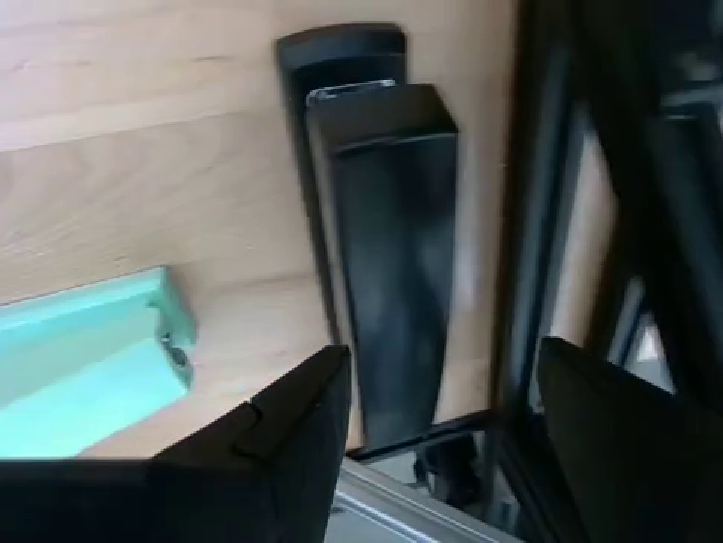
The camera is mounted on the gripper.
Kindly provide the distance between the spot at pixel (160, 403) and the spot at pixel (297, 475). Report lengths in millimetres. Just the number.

113

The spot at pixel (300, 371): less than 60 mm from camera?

no

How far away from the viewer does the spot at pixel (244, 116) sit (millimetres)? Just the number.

146

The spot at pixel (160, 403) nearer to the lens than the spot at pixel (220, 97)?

no

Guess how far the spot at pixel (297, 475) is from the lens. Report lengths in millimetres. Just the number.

67

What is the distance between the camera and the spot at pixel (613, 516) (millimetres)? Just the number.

73

